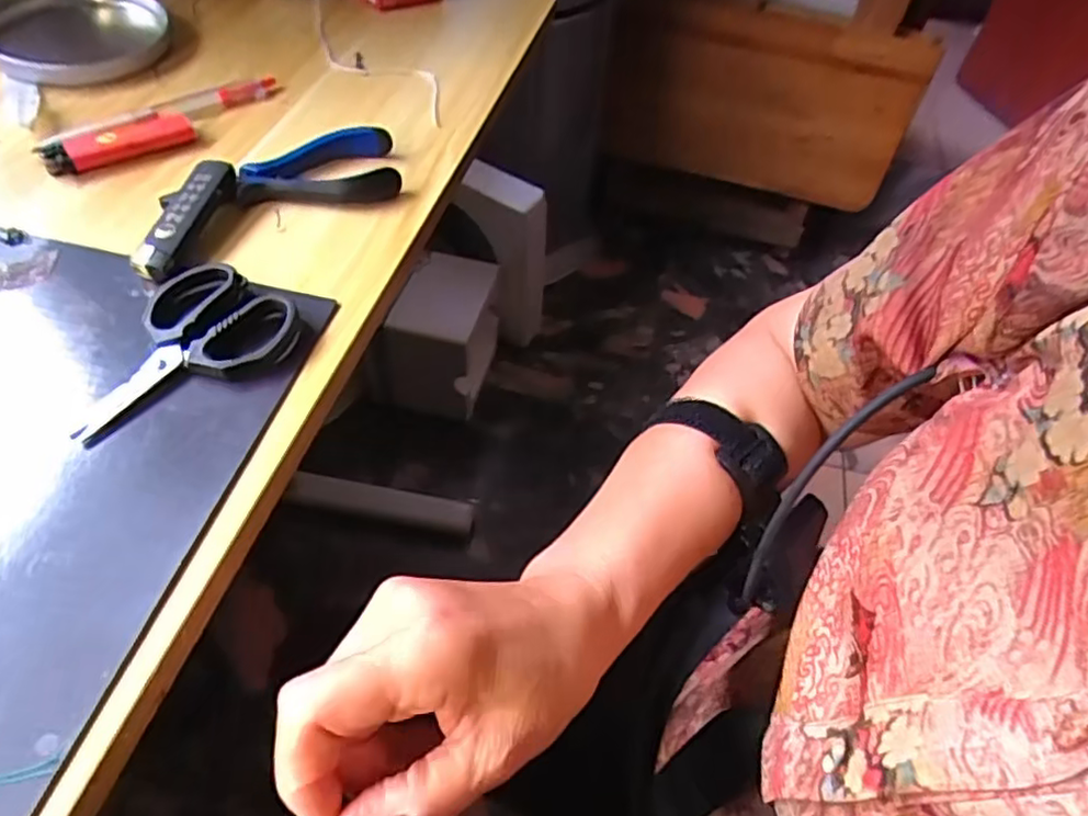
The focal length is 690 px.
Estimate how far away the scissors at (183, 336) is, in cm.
30.3
